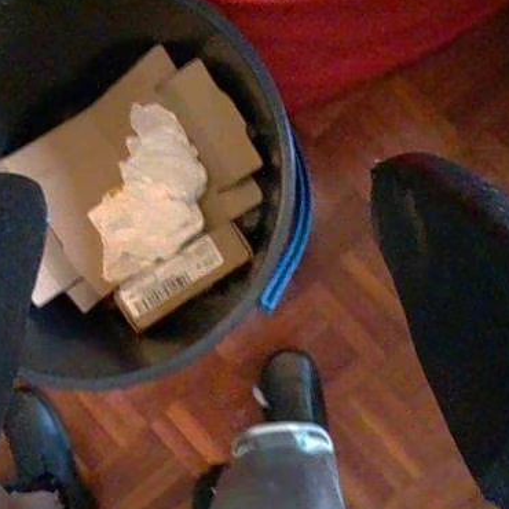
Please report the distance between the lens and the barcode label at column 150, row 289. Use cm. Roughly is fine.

Its depth is about 49cm.

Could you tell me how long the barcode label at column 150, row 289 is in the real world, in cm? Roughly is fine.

Approximately 9cm.

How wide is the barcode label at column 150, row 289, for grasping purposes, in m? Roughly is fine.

Looks like 0.03m.

